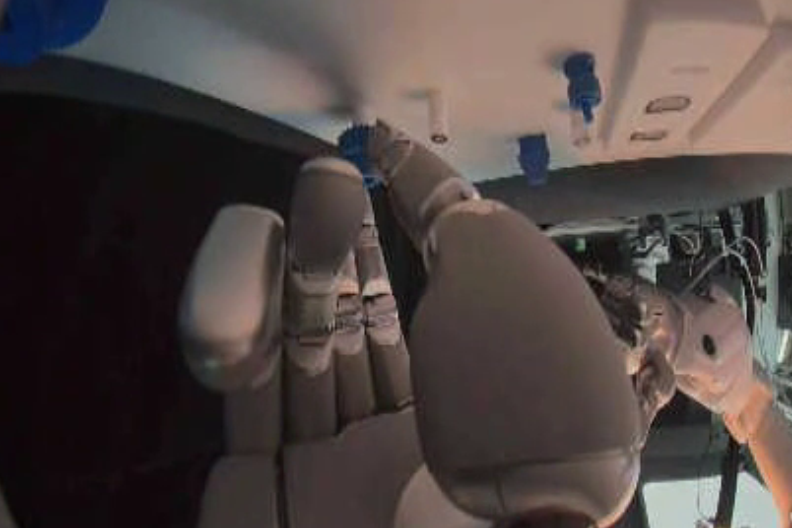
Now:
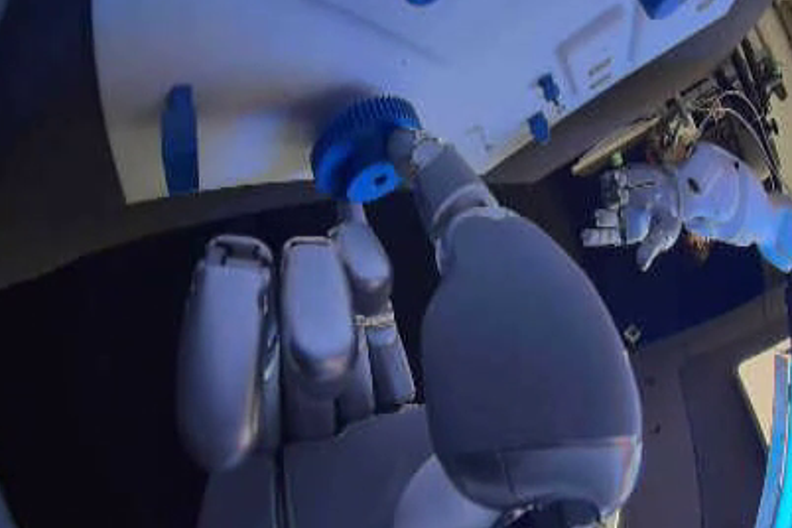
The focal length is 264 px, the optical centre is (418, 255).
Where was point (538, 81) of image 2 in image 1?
[565, 68]
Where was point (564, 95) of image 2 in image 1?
[587, 129]
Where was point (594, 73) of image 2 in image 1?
[651, 114]
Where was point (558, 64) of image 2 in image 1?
[615, 46]
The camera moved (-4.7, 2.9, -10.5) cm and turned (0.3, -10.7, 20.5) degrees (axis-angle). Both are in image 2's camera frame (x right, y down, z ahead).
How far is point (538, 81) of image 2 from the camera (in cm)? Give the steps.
Match in image 1: (565, 68)
Lens distortion: too large to triangulate
Estimated depth ~ 18.1 cm
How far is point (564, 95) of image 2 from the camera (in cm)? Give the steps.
Match in image 1: (587, 129)
Lens distortion: too large to triangulate
Estimated depth ~ 22.5 cm
